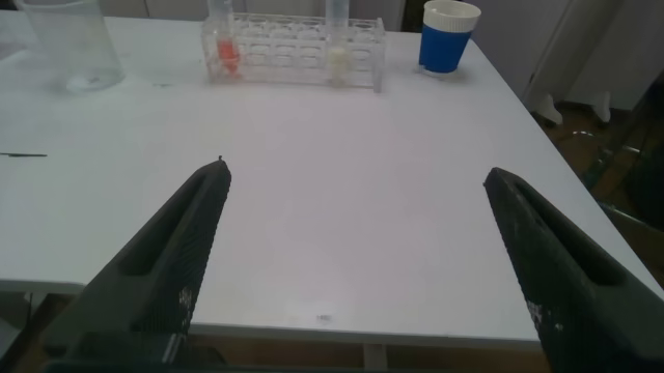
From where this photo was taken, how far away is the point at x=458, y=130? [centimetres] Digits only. 40.9
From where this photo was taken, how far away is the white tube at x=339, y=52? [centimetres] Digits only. 44.6
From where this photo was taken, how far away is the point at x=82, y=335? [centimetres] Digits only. 6.0
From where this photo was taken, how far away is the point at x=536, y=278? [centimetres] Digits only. 9.2
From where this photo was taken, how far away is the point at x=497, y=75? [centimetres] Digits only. 52.3
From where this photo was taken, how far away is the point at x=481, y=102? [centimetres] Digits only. 46.0
